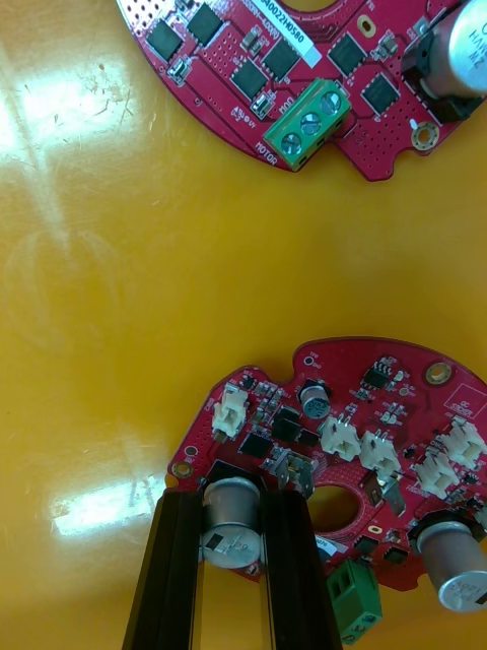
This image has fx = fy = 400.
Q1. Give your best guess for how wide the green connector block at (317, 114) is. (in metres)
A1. Something like 0.01 metres.

